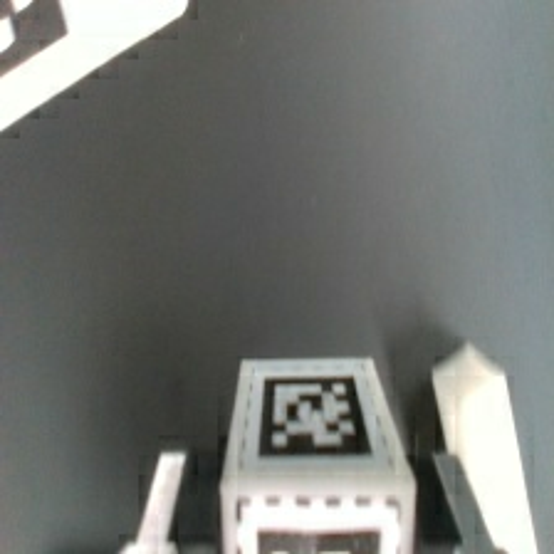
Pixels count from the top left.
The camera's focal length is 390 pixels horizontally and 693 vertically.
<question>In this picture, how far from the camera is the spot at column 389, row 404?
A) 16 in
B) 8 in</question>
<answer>B</answer>
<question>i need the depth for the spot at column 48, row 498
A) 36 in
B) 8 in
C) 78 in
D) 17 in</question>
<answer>B</answer>
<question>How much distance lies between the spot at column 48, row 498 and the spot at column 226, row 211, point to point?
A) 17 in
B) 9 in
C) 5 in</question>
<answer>C</answer>
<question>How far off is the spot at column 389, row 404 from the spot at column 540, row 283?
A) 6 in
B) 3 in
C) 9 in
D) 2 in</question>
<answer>B</answer>
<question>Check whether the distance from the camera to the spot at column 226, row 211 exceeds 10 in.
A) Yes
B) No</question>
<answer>B</answer>
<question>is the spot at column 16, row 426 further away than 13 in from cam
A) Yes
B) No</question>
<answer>B</answer>
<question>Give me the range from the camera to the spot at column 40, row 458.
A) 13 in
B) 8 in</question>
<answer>B</answer>
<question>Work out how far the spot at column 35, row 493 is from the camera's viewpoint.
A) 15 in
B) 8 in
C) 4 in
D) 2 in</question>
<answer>B</answer>
